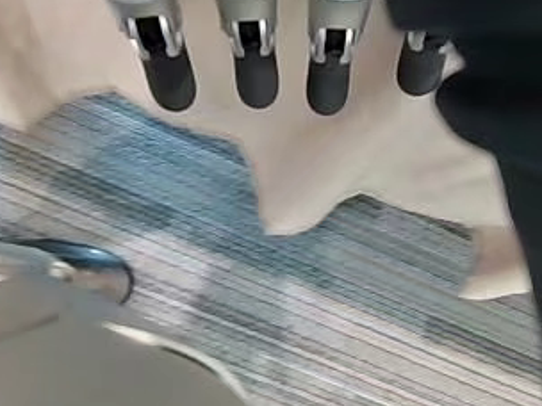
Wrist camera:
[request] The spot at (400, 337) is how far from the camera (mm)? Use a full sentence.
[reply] From the lens, the spot at (400, 337) is about 608 millimetres away.
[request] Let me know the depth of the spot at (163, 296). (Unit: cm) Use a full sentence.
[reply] The depth of the spot at (163, 296) is 56.4 centimetres.
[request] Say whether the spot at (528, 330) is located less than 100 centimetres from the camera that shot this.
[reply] Yes
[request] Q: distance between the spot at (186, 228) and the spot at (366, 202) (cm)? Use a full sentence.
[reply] The straight-line distance between the spot at (186, 228) and the spot at (366, 202) is 19.9 centimetres.
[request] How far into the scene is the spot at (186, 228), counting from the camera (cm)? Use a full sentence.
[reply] Measured from the camera, the spot at (186, 228) is 56.5 centimetres away.
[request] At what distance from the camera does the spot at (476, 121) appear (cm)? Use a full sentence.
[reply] The distance between the lens and the spot at (476, 121) is 6.4 centimetres.
